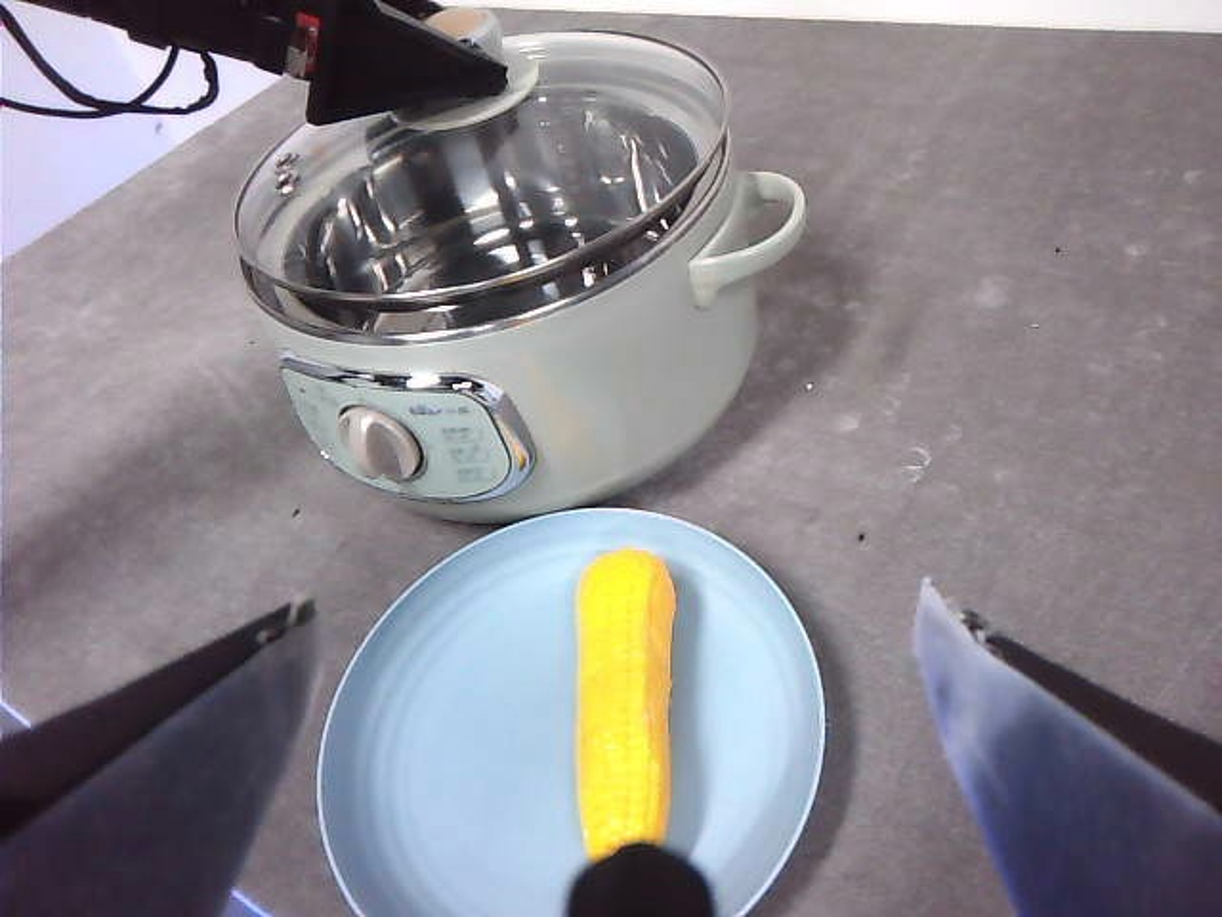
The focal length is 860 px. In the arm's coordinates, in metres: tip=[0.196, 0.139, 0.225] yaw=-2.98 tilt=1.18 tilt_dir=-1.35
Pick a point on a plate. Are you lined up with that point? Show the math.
Plate: at (447, 784)
Where the gripper would land if lowered vertically: below the picture
Gap right in the picture ≈ -0.101 m
Gap up in the picture ≈ 0.078 m
Picture right, in the arm's axes = (cos(yaw), sin(yaw)) = (cos(-2.98), sin(-2.98)) = (-0.987, -0.161)
Picture up, in the arm's axes = (-sin(yaw), cos(yaw)) = (0.161, -0.987)
Move = gap right · picture right + gap up · picture up = -0.101 · (-0.987, -0.161) + 0.078 · (0.161, -0.987) = (0.112, -0.061) m
New position = tip + move = (0.196, 0.139) + (0.112, -0.061) = (0.308, 0.078) m
Length of the move = √(0.112² + (-0.061)²) = 0.128 m
Lined up (within 0.02 m)? 0.128 ≥ 0.02, so no
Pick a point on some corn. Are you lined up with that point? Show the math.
Corn: at (625, 593)
Where the gripper would land if lowered vertically: below the picture
Gap right in the picture ≈ -0.024 m
Gap up in the picture ≈ 0.137 m
Picture right, in the arm's axes = (cos(yaw), sin(yaw)) = (cos(-2.98), sin(-2.98)) = (-0.987, -0.161)
Picture up, in the arm's axes = (-sin(yaw), cos(yaw)) = (0.161, -0.987)
Move = gap right · picture right + gap up · picture up = -0.024 · (-0.987, -0.161) + 0.137 · (0.161, -0.987) = (0.046, -0.131) m
New position = tip + move = (0.196, 0.139) + (0.046, -0.131) = (0.242, 0.008) m
Length of the move = √(0.046² + (-0.131)²) = 0.139 m
Lined up (within 0.02 m)? 0.139 ≥ 0.02, so no
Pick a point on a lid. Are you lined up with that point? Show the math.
Lid: at (375, 214)
Where the gripper would land if lowered vertically: below the picture
Gap right in the picture ≈ -0.152 m
Gap up in the picture ≈ 0.349 m
Picture right, in the arm's axes = (cos(yaw), sin(yaw)) = (cos(-2.98), sin(-2.98)) = (-0.987, -0.161)
Picture up, in the arm's axes = (-sin(yaw), cos(yaw)) = (0.161, -0.987)
Move = gap right · picture right + gap up · picture up = -0.152 · (-0.987, -0.161) + 0.349 · (0.161, -0.987) = (0.206, -0.320) m
New position = tip + move = (0.196, 0.139) + (0.206, -0.320) = (0.402, -0.181) m
Length of the move = √(0.206² + (-0.320)²) = 0.381 m
Lined up (within 0.02 m)? 0.381 ≥ 0.02, so no
